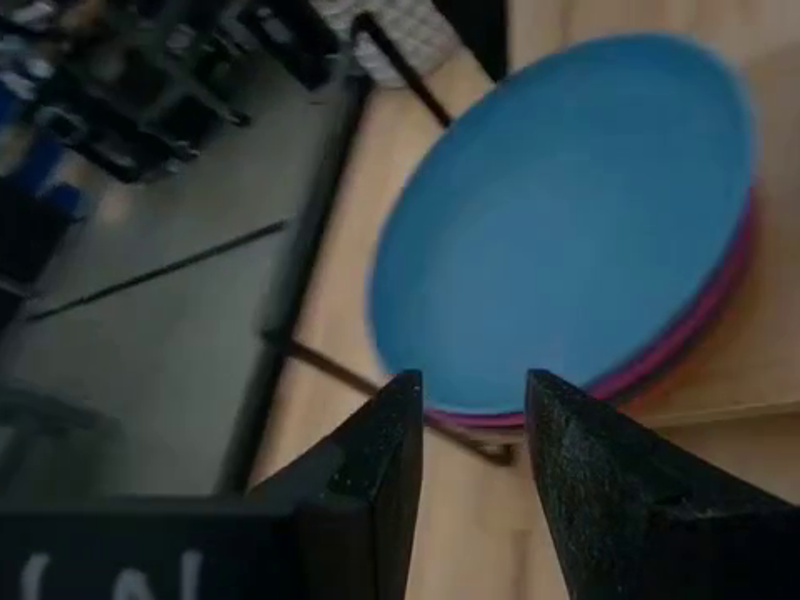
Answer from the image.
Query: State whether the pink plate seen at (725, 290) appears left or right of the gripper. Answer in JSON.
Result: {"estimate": "right"}
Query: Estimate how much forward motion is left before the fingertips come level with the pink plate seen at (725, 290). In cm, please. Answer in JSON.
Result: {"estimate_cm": 10.2}
